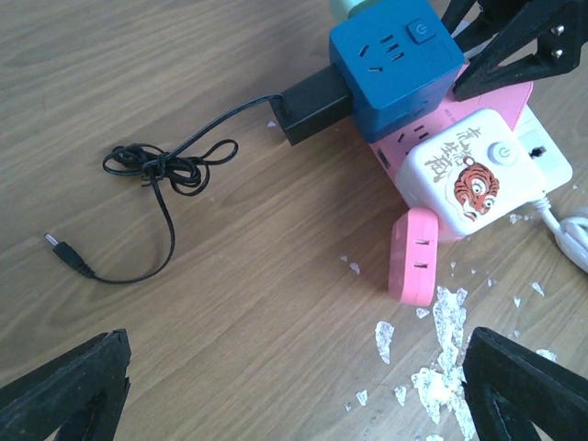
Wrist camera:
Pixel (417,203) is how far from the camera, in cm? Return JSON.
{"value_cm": 21.3}
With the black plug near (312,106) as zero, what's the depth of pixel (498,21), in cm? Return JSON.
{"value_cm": 3.7}
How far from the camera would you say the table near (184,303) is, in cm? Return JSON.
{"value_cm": 22.1}
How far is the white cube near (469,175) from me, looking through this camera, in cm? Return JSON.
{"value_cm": 19.1}
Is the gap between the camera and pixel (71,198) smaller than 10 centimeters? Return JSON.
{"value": false}
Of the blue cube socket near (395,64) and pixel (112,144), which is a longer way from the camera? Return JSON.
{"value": "pixel (112,144)"}
